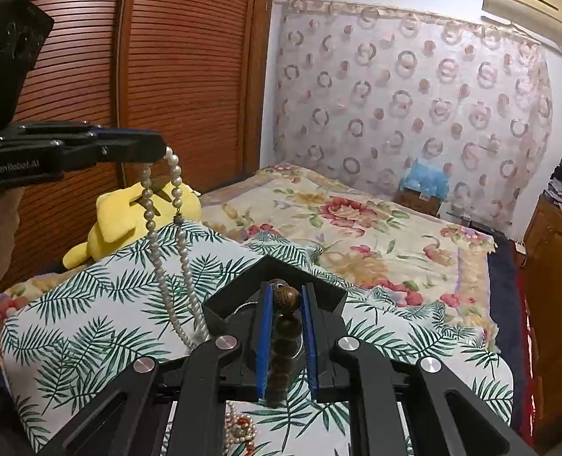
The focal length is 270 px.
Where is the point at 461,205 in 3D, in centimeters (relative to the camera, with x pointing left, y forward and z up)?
(-138.0, 170.2, 17.4)

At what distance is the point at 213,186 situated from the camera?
134.8cm

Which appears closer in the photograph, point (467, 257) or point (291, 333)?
point (291, 333)

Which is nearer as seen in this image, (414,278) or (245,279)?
(245,279)

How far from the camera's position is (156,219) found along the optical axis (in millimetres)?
737

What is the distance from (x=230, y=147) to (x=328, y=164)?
109.3cm

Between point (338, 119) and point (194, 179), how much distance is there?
52.71 inches

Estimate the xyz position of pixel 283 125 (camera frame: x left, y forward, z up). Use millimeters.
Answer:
(-21, 2267, 912)

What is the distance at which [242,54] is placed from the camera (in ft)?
3.75

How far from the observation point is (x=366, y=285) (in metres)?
0.80

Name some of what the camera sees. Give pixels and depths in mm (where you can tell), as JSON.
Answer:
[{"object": "leaf-print cloth", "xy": [84, 323], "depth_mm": 291}, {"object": "black open box", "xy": [275, 276]}, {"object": "dark brown wooden bead bracelet", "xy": [287, 323]}]

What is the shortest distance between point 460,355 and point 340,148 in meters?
2.02

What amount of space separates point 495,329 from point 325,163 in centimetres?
186.5

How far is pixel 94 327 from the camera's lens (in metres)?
0.29

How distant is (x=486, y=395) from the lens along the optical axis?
0.21 metres

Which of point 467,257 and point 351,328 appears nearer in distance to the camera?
point 351,328

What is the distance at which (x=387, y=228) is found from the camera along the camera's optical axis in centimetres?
113.3

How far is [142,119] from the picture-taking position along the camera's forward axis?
0.85 metres
